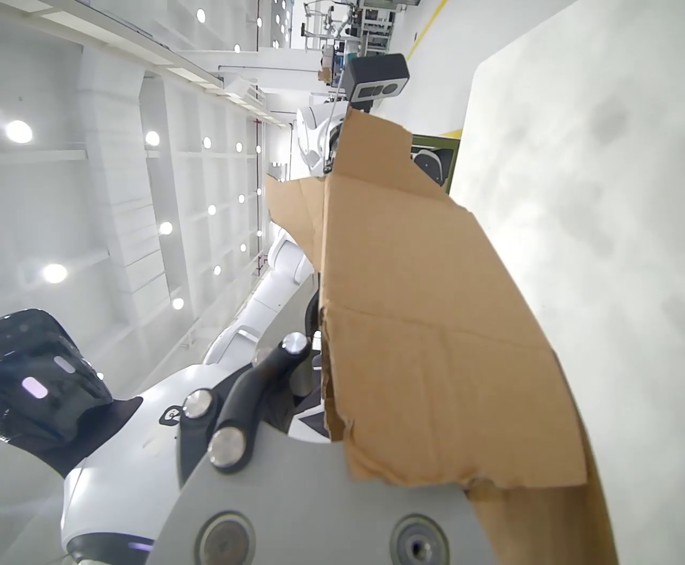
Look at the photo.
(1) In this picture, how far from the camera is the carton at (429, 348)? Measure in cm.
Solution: 7.2 centimetres
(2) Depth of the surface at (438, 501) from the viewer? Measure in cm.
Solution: 4.9 centimetres
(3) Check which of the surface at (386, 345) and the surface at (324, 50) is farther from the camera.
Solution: The surface at (324, 50)
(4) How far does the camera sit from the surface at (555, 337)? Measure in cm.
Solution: 32.7 centimetres
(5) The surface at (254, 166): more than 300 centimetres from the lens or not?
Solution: Yes
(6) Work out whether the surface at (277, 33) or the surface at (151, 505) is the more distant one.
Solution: The surface at (277, 33)
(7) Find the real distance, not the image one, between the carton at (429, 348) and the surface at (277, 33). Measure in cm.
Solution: 895.6 centimetres
